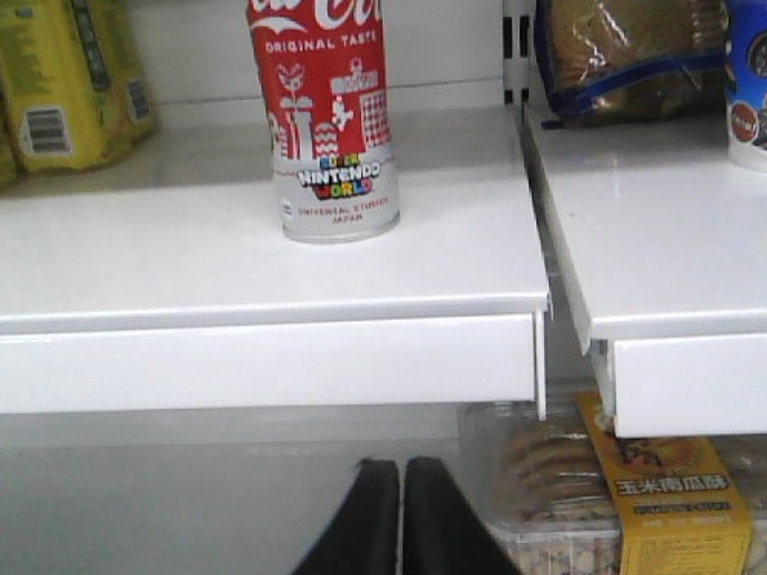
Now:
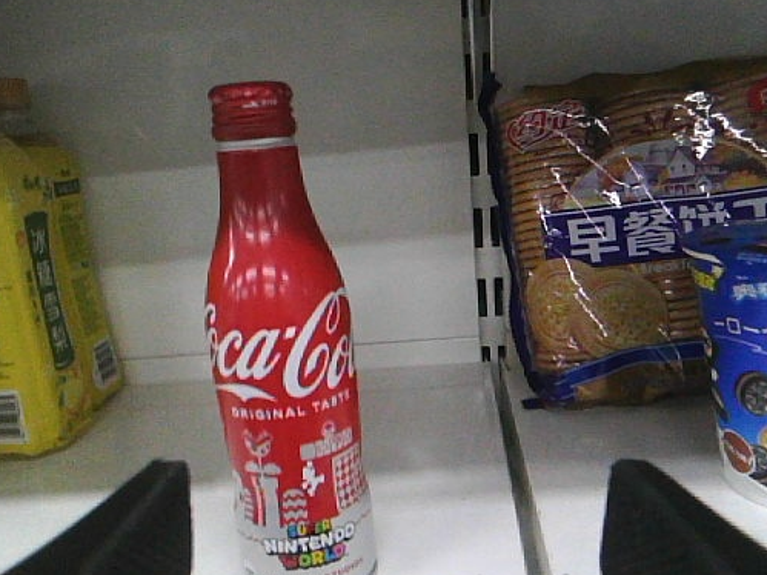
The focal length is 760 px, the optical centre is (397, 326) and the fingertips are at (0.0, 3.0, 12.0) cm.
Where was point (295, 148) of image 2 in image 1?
out of view
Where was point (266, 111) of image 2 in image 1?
out of view
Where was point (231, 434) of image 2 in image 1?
[265, 71]
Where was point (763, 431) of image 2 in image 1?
out of view
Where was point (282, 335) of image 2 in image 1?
out of view
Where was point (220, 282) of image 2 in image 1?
out of view
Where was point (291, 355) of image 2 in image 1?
out of view
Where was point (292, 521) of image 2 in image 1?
[324, 154]
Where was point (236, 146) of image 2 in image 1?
out of view
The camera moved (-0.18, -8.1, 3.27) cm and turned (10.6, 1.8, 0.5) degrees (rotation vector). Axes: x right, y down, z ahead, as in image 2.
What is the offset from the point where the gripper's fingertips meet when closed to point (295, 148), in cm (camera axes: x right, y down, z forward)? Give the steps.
Same point in image 1: out of view, so can't triangulate
Depth by eye ≈ 25.7 cm
Right of the camera = (x − centre x) × depth / focal length = (295 − 397) × 25.7 / 760 = -3.4 cm
Down from the camera = (y − centre y) × depth / focal length = (148 − 326) × 25.7 / 760 = -6.0 cm
From the fingertips = (right, down, depth) − fingertips = (-3.4, -6.0, 25.7) − (0.0, 3.0, 12.0) = (-3.4, -9.0, 13.7) cm
If I closed now, would that point be between the fingertips? no
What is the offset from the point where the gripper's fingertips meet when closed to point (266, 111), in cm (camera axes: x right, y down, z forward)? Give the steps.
Same point in image 1: out of view, so can't triangulate
Depth by eye ≈ 24.4 cm
Right of the camera = (x − centre x) × depth / focal length = (266 − 397) × 24.4 / 760 = -4.2 cm
Down from the camera = (y − centre y) × depth / focal length = (111 − 326) × 24.4 / 760 = -6.9 cm
From the fingertips = (right, down, depth) − fingertips = (-4.2, -6.9, 24.4) − (0.0, 3.0, 12.0) = (-4.2, -9.9, 12.4) cm
If I closed now, would that point be between the fingertips? no
